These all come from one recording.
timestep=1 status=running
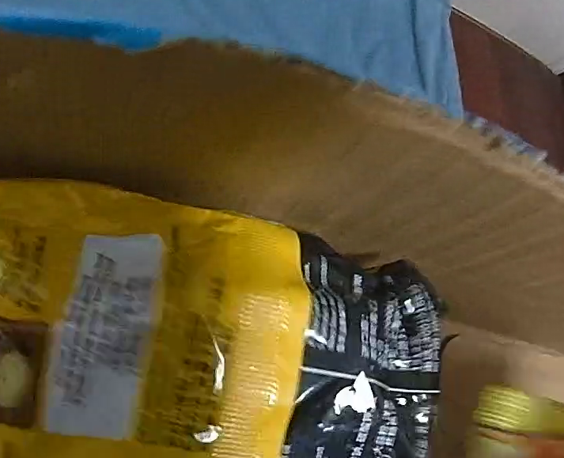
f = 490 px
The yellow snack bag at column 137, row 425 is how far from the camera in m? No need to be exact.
0.07 m from the camera.
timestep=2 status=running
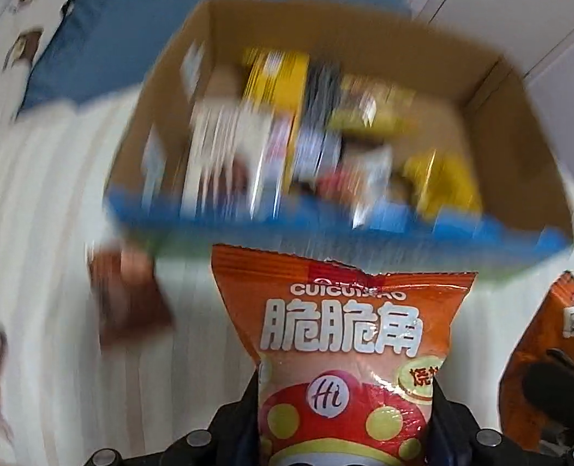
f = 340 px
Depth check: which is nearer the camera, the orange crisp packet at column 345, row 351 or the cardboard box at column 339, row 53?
The orange crisp packet is closer.
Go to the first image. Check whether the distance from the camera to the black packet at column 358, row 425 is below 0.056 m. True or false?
false
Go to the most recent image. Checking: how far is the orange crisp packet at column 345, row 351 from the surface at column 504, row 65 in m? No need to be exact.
Around 0.37 m.
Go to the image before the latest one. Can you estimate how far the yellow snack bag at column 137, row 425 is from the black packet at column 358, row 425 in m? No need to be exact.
roughly 0.04 m
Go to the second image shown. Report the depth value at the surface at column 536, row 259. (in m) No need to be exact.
0.21 m or so.
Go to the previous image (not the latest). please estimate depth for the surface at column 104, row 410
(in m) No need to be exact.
It's about 0.07 m away.
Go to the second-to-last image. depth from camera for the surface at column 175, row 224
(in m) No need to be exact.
That's 0.08 m.
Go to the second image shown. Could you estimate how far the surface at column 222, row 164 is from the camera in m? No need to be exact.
Approximately 0.24 m.
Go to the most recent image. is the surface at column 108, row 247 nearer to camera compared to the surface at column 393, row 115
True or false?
true
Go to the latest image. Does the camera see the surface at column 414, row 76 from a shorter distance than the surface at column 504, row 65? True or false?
false
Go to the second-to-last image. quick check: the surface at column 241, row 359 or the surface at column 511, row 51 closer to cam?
Closer: the surface at column 241, row 359
